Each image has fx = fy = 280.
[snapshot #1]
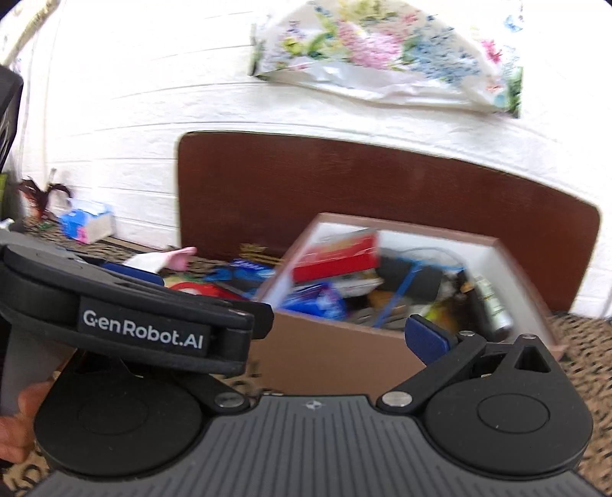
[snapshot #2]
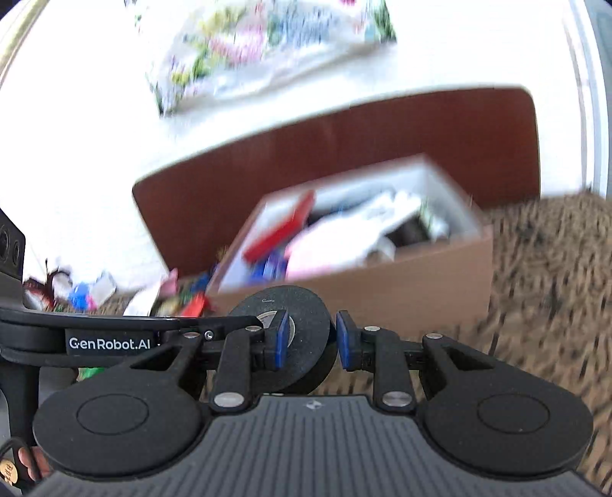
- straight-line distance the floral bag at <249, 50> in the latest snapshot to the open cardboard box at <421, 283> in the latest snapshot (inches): 17
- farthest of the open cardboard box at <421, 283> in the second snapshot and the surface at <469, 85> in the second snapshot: surface at <469, 85> in the second snapshot
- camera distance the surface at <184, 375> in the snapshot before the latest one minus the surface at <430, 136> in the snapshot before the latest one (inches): -14
